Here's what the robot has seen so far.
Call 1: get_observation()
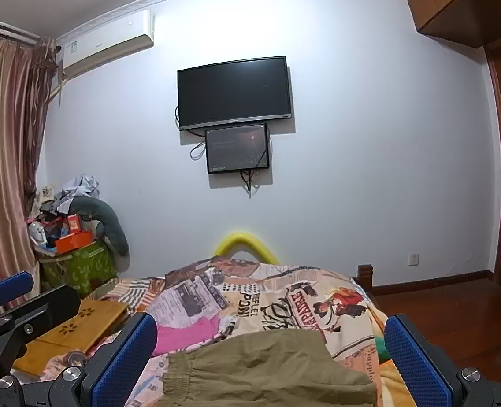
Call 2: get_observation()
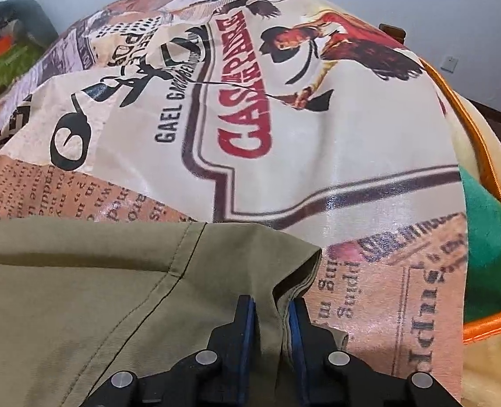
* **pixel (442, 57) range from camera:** 3 feet
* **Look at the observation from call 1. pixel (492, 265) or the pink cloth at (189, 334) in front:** the pink cloth at (189, 334)
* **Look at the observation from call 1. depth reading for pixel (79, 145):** 6 feet
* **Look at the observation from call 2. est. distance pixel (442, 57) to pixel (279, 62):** 5 feet
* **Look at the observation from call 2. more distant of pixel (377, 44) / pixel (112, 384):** pixel (377, 44)
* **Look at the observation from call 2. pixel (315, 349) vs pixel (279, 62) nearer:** pixel (315, 349)
